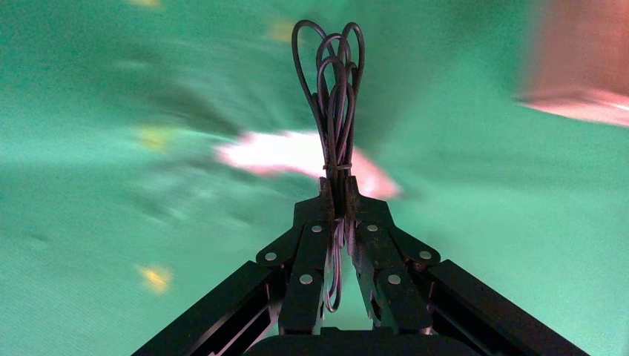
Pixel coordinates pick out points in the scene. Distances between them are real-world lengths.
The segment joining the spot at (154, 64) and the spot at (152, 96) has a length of 2 centimeters.
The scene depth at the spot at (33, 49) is 16 centimeters.
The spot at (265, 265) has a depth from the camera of 10 centimeters.
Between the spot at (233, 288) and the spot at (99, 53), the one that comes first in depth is the spot at (233, 288).
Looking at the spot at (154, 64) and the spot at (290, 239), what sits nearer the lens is the spot at (290, 239).
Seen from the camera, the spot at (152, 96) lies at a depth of 18 centimeters.
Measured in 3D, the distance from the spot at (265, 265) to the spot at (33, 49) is 17 centimeters.
